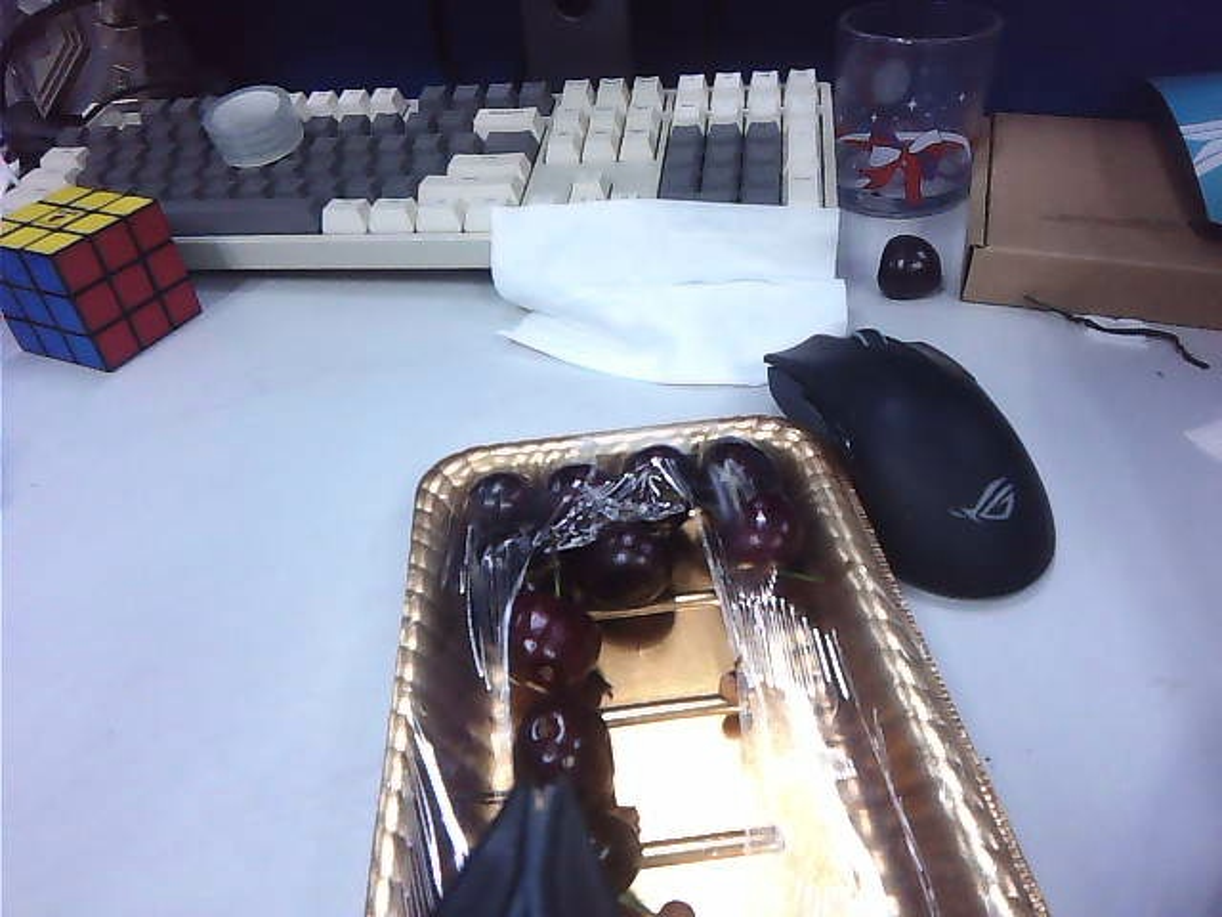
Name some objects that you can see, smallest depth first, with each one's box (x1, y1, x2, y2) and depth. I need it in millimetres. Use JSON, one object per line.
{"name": "dark red cherry", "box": [588, 812, 642, 896], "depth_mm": 201}
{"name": "gold plastic tray", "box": [367, 416, 1046, 917], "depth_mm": 201}
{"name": "dark red cherry", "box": [514, 695, 615, 812], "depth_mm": 213}
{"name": "dark red cherry", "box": [510, 590, 601, 690], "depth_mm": 233}
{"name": "dark red cherry", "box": [567, 522, 672, 608], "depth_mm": 251}
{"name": "dark red cherry", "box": [724, 493, 802, 564], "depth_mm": 258}
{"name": "black computer mouse", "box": [766, 331, 1056, 598], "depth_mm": 266}
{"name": "dark red cherry", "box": [468, 472, 538, 533], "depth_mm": 271}
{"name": "dark red cherry", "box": [699, 437, 781, 522], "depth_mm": 272}
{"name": "dark red cherry", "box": [546, 464, 609, 512], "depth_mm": 275}
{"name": "dark red cherry", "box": [622, 443, 695, 481], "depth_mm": 280}
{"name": "rubik's cube", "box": [0, 187, 200, 371], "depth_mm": 371}
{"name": "white tissue", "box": [491, 201, 848, 384], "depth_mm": 376}
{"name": "dark red cherry", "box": [876, 235, 941, 300], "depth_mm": 393}
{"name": "brown cardboard box", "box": [962, 115, 1222, 329], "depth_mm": 399}
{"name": "clear drinking glass", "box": [834, 0, 1002, 218], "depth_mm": 426}
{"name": "computer keyboard", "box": [4, 71, 836, 269], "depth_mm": 442}
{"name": "clear plastic lid", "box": [202, 86, 304, 168], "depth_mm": 451}

